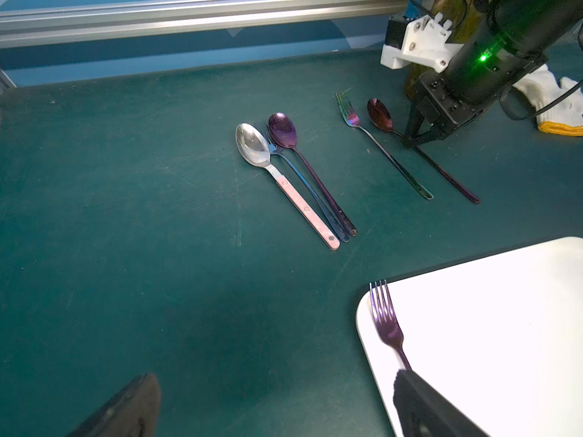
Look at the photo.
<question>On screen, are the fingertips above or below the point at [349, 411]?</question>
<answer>above</answer>
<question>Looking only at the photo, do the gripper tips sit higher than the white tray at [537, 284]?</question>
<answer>no</answer>
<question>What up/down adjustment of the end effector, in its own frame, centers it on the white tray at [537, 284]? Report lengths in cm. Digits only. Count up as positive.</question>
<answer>-7.9</answer>
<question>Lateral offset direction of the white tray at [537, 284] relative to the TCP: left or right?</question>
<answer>right</answer>
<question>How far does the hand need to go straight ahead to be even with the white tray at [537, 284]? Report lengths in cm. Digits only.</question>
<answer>15.2</answer>
